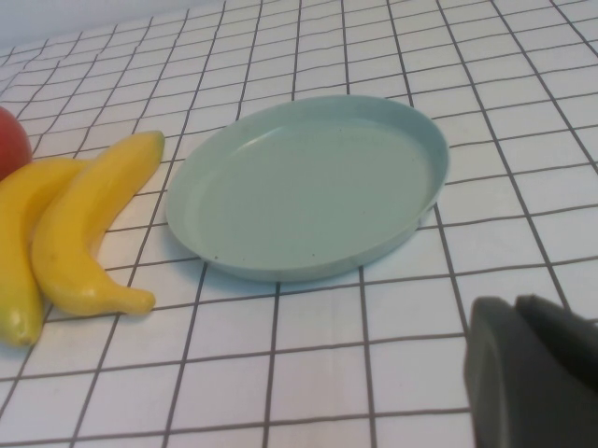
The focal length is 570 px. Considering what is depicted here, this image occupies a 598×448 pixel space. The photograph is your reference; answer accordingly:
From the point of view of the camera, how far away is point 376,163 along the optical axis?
411mm

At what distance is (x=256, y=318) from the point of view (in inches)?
12.92

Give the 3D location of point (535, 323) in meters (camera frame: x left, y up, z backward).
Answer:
(-0.042, -0.015, -0.100)

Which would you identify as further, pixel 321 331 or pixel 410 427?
pixel 321 331

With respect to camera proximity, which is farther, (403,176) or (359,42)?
(359,42)

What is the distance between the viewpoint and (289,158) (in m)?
0.44

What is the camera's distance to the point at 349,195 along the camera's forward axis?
39.0 centimetres

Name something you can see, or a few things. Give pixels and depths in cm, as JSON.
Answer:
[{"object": "blue-green plate", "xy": [308, 191], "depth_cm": 40.4}]

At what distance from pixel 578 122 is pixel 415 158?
0.12m

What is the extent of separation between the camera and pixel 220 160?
0.45m

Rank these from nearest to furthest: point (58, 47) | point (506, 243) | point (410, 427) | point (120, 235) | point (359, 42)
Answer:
1. point (410, 427)
2. point (506, 243)
3. point (120, 235)
4. point (359, 42)
5. point (58, 47)

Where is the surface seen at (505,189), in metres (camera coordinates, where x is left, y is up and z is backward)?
(-0.134, 0.031, -0.368)

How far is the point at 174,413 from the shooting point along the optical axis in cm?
29.2

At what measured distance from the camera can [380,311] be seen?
12.31 inches

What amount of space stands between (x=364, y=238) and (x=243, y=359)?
0.11 metres

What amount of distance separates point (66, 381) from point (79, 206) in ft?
0.40

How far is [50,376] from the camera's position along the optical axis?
12.92 inches

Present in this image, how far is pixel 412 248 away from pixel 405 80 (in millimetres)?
218
